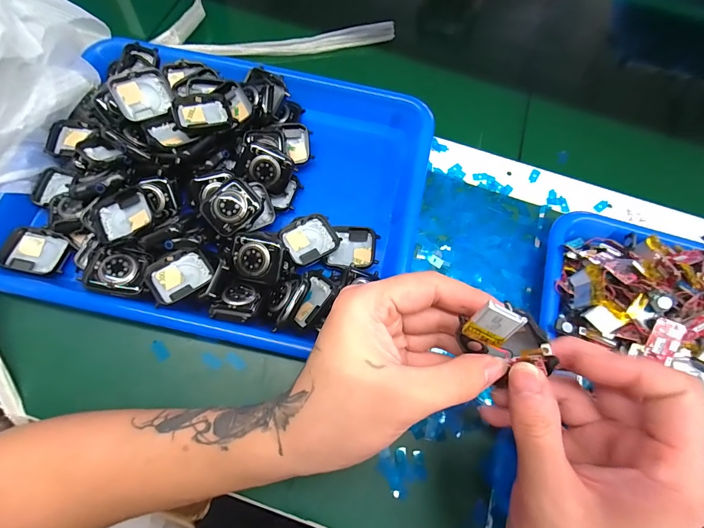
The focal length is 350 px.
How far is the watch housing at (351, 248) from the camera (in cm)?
29.6
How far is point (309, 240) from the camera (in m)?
0.282
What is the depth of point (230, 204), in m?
0.271
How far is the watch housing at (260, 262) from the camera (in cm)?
26.9
